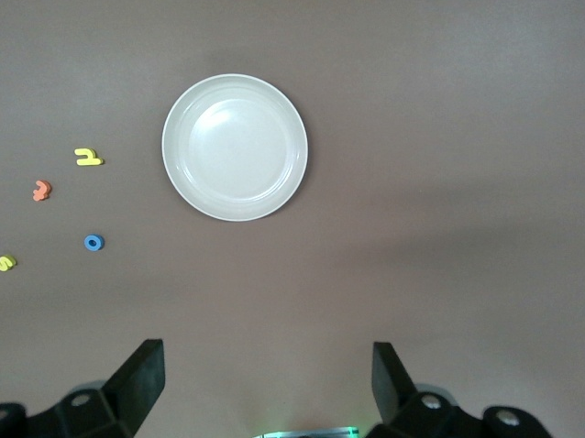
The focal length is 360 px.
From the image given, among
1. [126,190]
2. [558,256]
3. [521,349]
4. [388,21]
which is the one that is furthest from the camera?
[521,349]

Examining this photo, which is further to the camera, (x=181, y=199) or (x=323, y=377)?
(x=323, y=377)

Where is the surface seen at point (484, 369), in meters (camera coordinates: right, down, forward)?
(0.337, 0.265, 0.614)

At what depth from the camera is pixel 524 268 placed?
0.56m

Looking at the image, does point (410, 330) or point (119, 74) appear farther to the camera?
point (410, 330)

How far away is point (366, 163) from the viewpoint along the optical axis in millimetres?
516

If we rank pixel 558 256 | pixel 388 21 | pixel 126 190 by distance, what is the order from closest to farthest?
pixel 388 21 < pixel 126 190 < pixel 558 256

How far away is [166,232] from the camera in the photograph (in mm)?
541

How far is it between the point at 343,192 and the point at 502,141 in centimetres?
24.2

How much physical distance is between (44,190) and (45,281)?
0.502 feet

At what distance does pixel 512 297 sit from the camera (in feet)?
1.89

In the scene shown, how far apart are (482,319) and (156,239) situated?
546mm

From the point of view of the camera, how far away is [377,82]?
486mm

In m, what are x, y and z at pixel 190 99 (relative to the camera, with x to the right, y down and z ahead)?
(-0.136, -0.160, 0.474)

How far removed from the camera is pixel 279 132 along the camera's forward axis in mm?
497

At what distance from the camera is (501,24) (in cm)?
46.8

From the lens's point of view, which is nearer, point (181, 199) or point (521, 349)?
point (181, 199)

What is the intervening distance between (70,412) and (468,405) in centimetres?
71.5

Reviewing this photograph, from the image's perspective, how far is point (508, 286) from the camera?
0.57 meters

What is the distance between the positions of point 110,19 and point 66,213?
0.28 meters

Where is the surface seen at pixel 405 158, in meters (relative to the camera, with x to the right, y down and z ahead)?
(0.165, -0.087, 0.515)

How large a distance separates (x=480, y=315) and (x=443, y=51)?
1.371ft

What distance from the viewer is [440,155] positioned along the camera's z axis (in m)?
0.51
